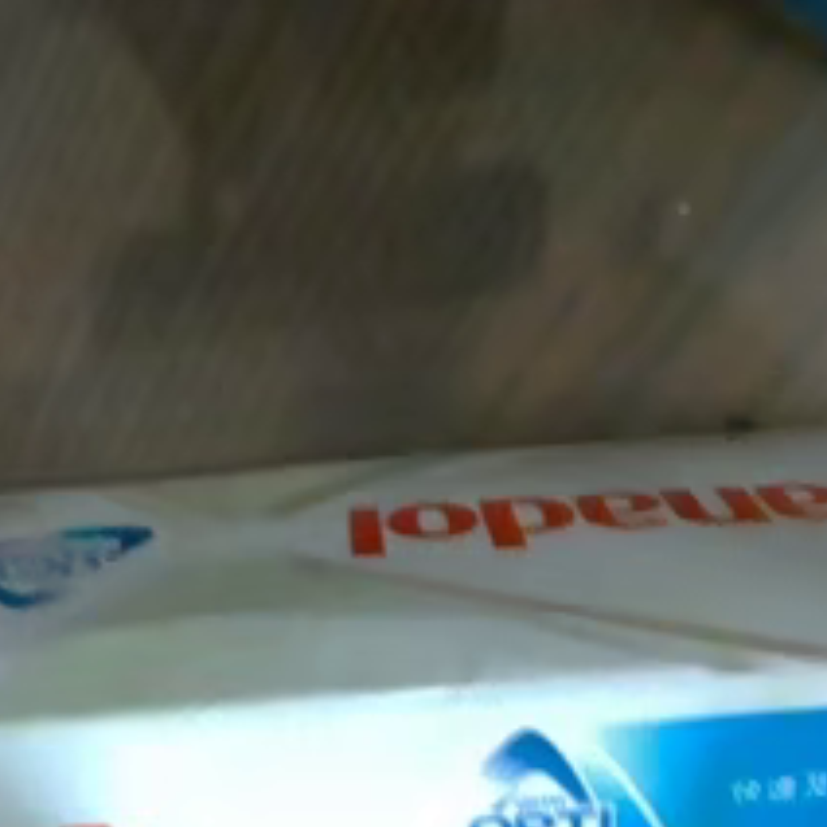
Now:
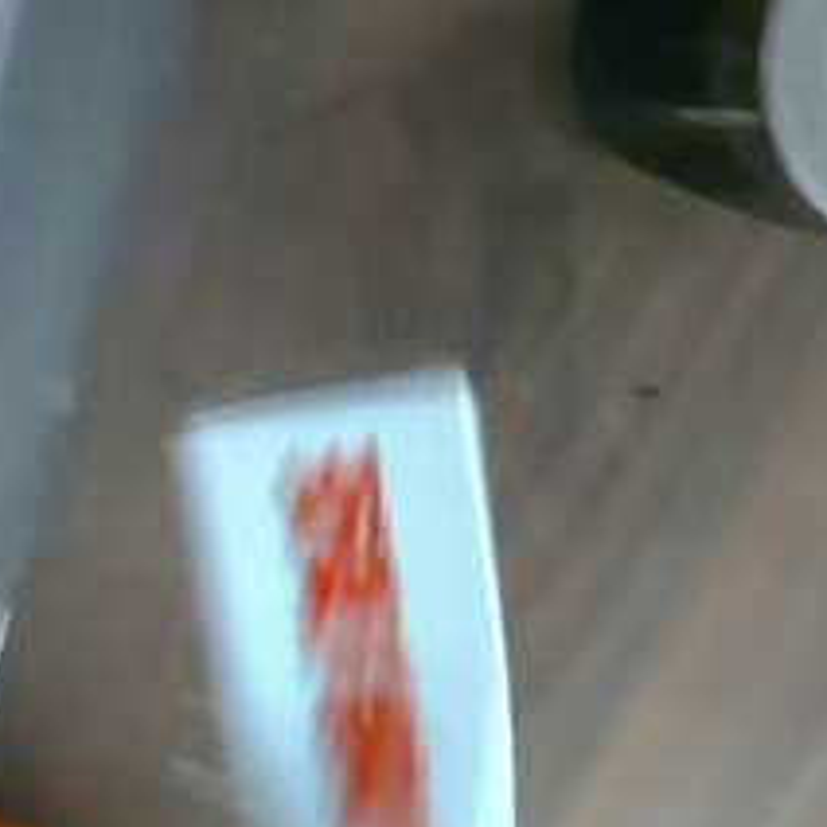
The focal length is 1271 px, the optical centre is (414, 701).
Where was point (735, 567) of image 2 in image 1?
hidden
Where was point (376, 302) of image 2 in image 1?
[300, 228]
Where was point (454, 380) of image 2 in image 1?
hidden
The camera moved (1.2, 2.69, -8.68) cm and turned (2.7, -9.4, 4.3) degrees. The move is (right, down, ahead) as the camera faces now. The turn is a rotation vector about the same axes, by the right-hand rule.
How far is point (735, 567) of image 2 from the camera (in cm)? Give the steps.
Match in image 1: hidden, so can't triangulate
Depth ~ 22.3 cm
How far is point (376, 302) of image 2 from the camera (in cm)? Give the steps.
Match in image 1: (300, 228)
Lens distortion: small
Corrected for the turn = (300, 228) rotated by (-2.7, 9.4, -4.3) degrees = (477, 298)
Parallax in x = 477 - 376 = 101 px
Pixels from centre = 477 - 414 = 63 px
Depth = (focal length * move right - pixels from centre * move ahead) / parallax = (1271 * 1.2 - 63 * (-8.68)) / 101 = (1525.2 - (-546.84)) / 101 = 2072.04 / 101 = 20.5 cm
